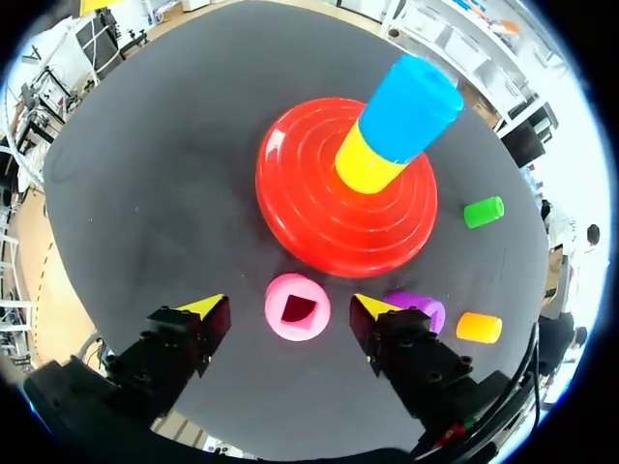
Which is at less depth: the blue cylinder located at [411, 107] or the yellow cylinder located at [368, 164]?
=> blue cylinder
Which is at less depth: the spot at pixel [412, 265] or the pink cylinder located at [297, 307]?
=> pink cylinder located at [297, 307]
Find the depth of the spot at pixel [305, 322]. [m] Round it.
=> 0.10
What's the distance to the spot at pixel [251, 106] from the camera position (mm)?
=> 185
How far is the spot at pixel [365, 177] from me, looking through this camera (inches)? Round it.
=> 5
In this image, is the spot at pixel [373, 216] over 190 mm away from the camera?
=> no
